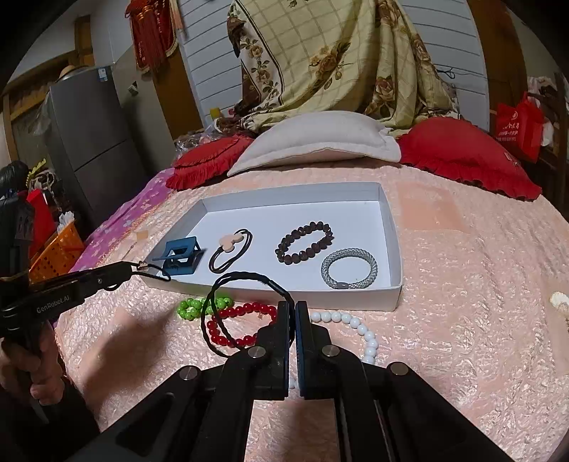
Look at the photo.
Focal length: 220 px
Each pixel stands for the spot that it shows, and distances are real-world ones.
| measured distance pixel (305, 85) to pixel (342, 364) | 109.6 centimeters |
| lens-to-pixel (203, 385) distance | 6.4 centimeters |
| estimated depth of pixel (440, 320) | 15.5 centimeters |
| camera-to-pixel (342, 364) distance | 6.9 centimeters |
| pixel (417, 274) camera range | 19.9 centimeters |
